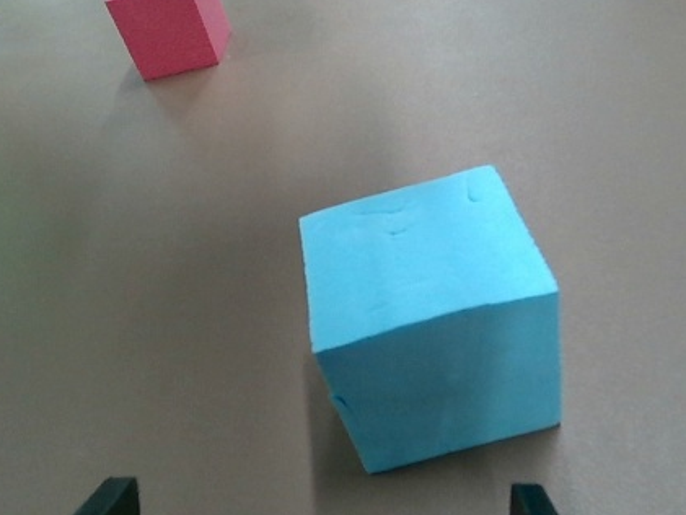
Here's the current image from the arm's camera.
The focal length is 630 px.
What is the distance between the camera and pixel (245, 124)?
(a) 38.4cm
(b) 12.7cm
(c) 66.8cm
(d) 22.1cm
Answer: a
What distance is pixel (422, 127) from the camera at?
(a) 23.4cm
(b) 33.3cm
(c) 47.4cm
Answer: b
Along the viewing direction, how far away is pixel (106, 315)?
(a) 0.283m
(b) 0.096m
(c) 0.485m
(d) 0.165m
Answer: a
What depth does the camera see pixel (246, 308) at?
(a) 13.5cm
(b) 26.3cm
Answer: b
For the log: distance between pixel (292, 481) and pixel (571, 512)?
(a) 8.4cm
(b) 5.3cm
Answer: a
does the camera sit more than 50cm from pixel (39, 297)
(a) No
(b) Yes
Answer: a
